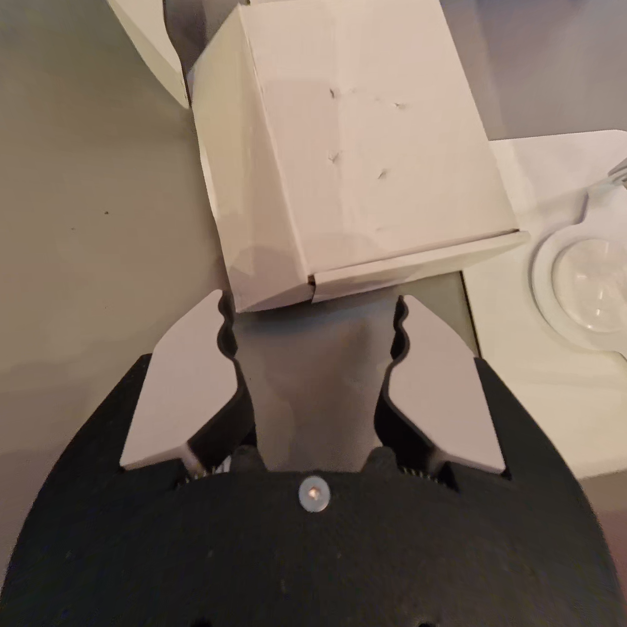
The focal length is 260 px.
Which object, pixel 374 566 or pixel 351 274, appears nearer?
pixel 374 566

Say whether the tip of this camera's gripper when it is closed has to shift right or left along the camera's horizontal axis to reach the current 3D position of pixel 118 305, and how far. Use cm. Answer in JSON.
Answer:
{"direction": "left", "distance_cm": 12.0}

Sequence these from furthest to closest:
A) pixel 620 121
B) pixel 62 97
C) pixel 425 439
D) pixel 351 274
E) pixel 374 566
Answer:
pixel 620 121, pixel 62 97, pixel 351 274, pixel 425 439, pixel 374 566

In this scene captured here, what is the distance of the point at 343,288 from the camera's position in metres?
0.133

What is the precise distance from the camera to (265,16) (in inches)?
5.09

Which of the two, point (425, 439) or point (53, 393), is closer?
point (425, 439)

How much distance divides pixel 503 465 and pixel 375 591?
0.127 ft

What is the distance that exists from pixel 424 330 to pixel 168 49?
19.0 centimetres

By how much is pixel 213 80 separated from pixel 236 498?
0.195 m

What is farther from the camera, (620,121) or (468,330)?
(620,121)

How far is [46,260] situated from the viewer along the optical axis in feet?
0.531

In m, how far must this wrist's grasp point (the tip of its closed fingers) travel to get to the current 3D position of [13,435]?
0.186

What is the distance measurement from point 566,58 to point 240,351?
33.5 centimetres

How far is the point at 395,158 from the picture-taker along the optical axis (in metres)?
0.126

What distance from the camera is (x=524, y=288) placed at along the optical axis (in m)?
0.175

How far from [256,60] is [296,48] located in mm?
21

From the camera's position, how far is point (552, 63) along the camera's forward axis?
0.677 ft

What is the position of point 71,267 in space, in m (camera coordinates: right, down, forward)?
(-0.149, -0.029, 0.162)

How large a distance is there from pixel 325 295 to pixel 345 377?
0.058 meters

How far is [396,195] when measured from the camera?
4.85 inches

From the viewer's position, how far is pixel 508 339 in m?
0.170

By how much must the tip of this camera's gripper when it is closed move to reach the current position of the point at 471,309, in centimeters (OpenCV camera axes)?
(10.3, 0.7, 2.9)

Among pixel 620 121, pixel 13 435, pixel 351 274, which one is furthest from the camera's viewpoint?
pixel 620 121

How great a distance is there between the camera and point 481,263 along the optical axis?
0.579ft

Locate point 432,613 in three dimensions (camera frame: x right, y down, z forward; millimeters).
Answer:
(17, 42, 37)

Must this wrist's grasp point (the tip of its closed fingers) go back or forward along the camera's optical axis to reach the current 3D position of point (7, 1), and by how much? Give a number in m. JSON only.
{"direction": "forward", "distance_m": 0.040}

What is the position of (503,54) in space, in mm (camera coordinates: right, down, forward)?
(148, -202, 205)
